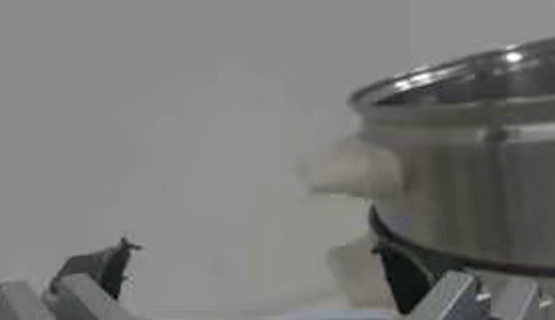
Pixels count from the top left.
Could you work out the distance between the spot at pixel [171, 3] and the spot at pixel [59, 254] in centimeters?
about 23.6 cm
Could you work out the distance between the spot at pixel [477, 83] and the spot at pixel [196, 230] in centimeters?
about 27.1 cm
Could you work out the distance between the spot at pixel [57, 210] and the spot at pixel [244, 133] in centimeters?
about 17.4 cm
